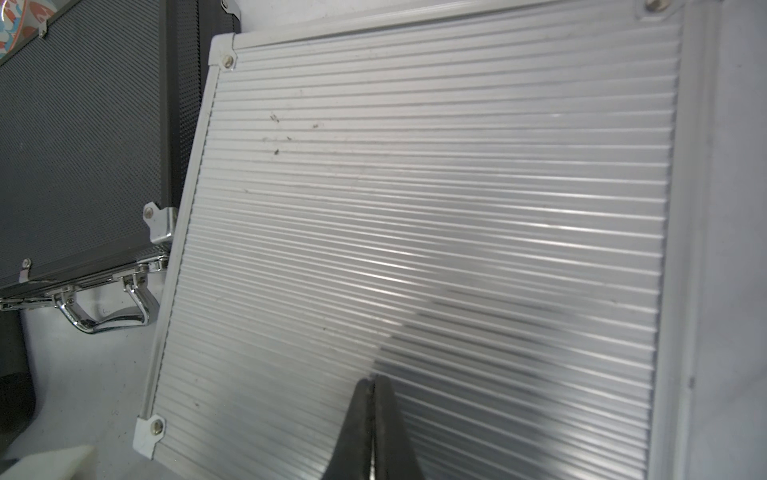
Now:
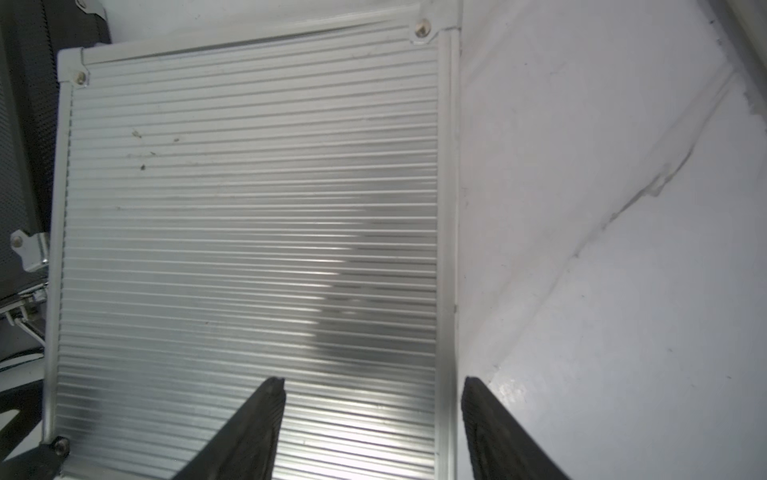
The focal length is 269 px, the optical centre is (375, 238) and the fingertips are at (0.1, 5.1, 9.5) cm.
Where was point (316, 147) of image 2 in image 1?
[483, 143]
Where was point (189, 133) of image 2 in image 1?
[330, 119]
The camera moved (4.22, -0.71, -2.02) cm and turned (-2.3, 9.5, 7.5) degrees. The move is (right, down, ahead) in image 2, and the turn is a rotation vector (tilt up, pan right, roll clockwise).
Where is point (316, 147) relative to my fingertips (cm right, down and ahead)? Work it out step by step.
In image 1: (483, 143)
Lens distortion: small
With the camera's turn undone = (483, 143) rotated by (2.3, -9.5, -7.5) degrees = (422, 125)
Parallax in x = 422 − 316 = 106 px
Pixels from centre = 422 − 375 = 47 px
Depth = (focal length × move right − pixels from centre × move ahead) / parallax = (269 × 4.22 − 47 × (-2.02)) / 106 = (1135.18 − (-94.94)) / 106 = 1230.12 / 106 = 11.6 cm
Right of the camera ≈ -2.5 cm
Down from the camera ≈ -3.6 cm
Offset = (right, down, depth) − fingertips = (-2.5, -3.6, 11.6) − (0.1, 5.1, 9.5) = (-2.6, -8.7, 2.1) cm
Would closing now pinch that exact spot? no
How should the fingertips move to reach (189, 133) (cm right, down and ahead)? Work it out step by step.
In image 1: (330, 119)
Lens distortion: small
With the camera's turn undone = (330, 119) rotated by (2.3, -9.5, -7.5) degrees = (264, 110)
Parallax in x = 264 − 189 = 75 px
Pixels from centre = 264 − 375 = -111 px
Depth = (focal length × move right − pixels from centre × move ahead) / parallax = (269 × 4.22 − (-111) × (-2.02)) / 75 = (1135.18 − 224.22) / 75 = 910.96 / 75 = 12.1 cm
Right of the camera ≈ -8.3 cm
Down from the camera ≈ -4.4 cm
Offset = (right, down, depth) − fingertips = (-8.3, -4.4, 12.1) − (0.1, 5.1, 9.5) = (-8.4, -9.5, 2.6) cm
Would closing now pinch that exact spot? no
